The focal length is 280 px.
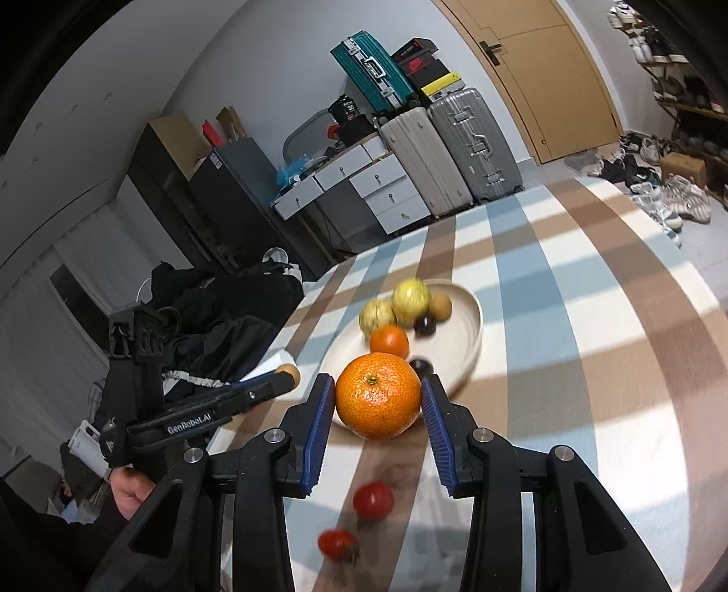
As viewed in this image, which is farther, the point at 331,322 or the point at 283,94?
the point at 283,94

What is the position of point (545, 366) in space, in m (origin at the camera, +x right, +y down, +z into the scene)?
(0.144, 0.044, 0.203)

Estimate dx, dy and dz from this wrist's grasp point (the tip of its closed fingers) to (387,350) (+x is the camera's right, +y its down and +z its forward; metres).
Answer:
(0.011, 0.001, 0.167)

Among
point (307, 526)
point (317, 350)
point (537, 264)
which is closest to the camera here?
point (307, 526)

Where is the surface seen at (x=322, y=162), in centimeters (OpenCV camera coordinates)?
(-47.9, -134.5, 217.3)

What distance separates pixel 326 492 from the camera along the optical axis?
0.23 metres

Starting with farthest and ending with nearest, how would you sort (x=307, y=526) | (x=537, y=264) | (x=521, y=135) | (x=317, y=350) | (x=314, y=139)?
(x=314, y=139) > (x=521, y=135) > (x=317, y=350) > (x=537, y=264) > (x=307, y=526)

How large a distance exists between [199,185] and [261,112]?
1.02 m

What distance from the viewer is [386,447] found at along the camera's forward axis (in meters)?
0.24

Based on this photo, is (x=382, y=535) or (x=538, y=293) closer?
(x=382, y=535)

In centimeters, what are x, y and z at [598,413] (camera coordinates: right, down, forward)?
(16.0, 7.1, 14.4)

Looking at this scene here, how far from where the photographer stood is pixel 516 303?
0.913ft

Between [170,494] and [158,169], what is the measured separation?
354.0 cm

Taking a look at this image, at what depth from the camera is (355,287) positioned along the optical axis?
1.865 feet

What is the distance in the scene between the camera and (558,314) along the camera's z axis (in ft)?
0.76

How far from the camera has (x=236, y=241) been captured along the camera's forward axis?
2.48 meters

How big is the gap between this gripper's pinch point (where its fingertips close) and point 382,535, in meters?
0.14

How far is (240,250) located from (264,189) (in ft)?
2.18

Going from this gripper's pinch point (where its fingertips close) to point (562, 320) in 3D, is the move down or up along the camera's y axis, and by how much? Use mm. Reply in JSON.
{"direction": "up", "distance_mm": 31}

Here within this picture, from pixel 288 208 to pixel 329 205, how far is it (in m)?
0.49

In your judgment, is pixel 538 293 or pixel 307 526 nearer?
pixel 307 526

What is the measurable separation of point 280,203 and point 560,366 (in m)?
2.54

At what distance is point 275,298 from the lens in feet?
3.03

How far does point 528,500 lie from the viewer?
131 mm

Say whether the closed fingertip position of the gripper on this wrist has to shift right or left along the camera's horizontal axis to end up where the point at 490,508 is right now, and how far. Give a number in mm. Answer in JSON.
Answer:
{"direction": "right", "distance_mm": 25}

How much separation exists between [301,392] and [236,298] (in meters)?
0.63

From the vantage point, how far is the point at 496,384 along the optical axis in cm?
22.3
